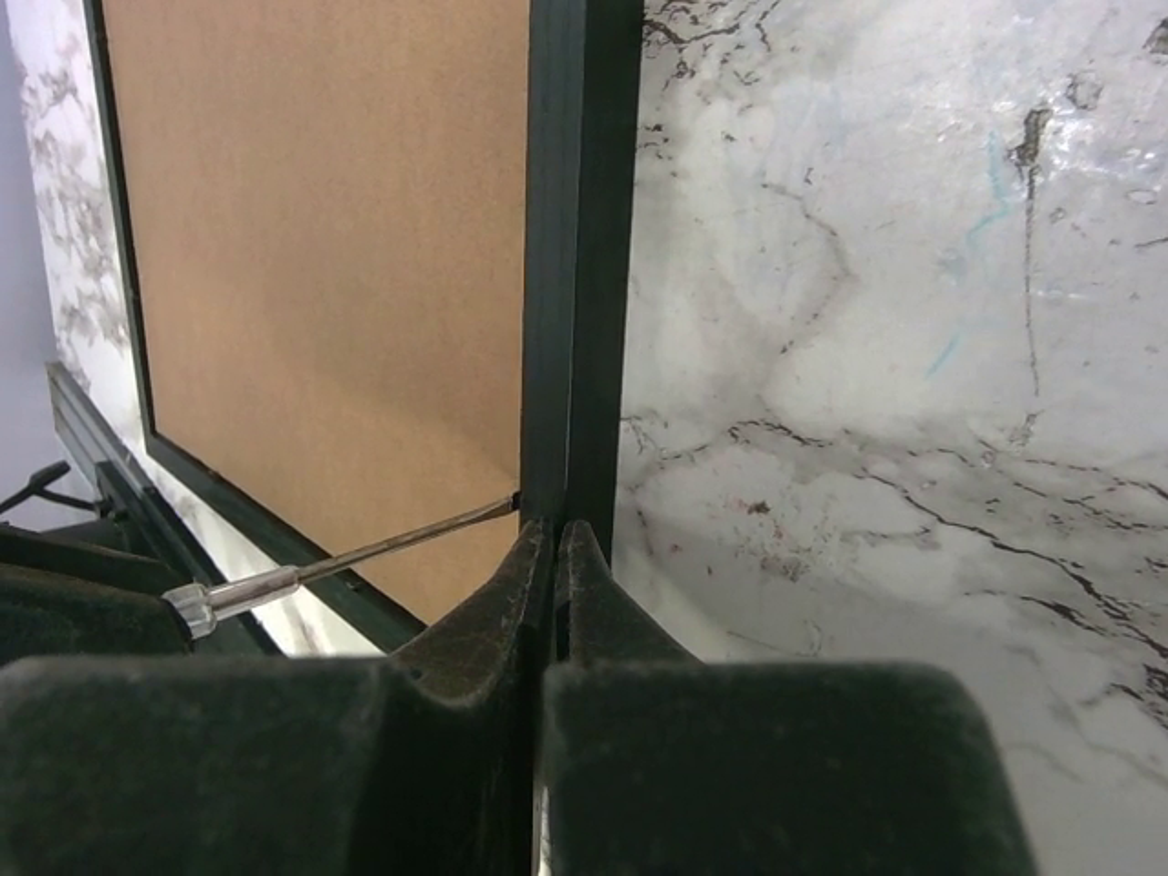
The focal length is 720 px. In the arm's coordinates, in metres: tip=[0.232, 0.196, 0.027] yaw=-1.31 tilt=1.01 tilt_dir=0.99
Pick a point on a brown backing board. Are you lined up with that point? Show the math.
Brown backing board: pixel (322, 150)
Where the gripper would land if lowered vertically: (613, 521)
Offset right in the picture ≈ -0.101 m
Offset up in the picture ≈ 0.093 m
Picture right, in the arm's axes = (cos(yaw), sin(yaw)) = (cos(-1.31), sin(-1.31)) = (0.258, -0.966)
Picture up, in the arm's axes = (-sin(yaw), cos(yaw)) = (0.966, 0.258)
Move = offset right × picture right + offset up × picture up = -0.101 × (0.258, -0.966) + 0.093 × (0.966, 0.258) = (0.064, 0.122) m
Goal = tip + move = (0.232, 0.196) + (0.064, 0.122) = (0.296, 0.318) m
Length of the move = √(0.064² + 0.122²) = 0.138 m
Lined up (within 0.02 m)? 0.138 ≥ 0.02, so no
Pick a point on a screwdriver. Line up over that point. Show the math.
Screwdriver: pixel (201, 603)
Where the gripper would land if lowered vertically: (613, 521)
Offset right in the picture ≈ -0.022 m
Offset up in the picture ≈ -0.002 m
Picture right, in the arm's axes = (cos(yaw), sin(yaw)) = (cos(-1.31), sin(-1.31)) = (0.258, -0.966)
Picture up, in the arm's axes = (-sin(yaw), cos(yaw)) = (0.966, 0.258)
Move = offset right × picture right + offset up × picture up = -0.022 × (0.258, -0.966) + (-0.002) × (0.966, 0.258) = (-0.008, 0.021) m
Goal = tip + move = (0.232, 0.196) + (-0.008, 0.021) = (0.224, 0.217) m
Length of the move = √((-0.008)² + 0.021²) = 0.022 m
Lined up before moving (within 0.02 m)? 0.022 ≥ 0.02, so no
